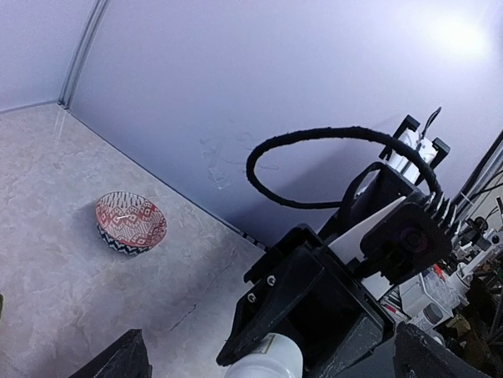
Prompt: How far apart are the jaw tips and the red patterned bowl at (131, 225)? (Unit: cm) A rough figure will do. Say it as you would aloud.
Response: forty-three centimetres

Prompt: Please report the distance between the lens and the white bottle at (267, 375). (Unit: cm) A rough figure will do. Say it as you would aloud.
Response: ten centimetres

